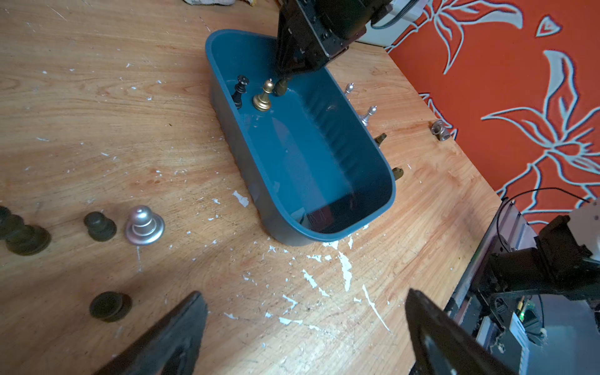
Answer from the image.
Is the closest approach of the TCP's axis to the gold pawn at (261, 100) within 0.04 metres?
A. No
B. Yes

A

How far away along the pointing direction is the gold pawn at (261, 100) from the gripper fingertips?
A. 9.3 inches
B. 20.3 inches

A

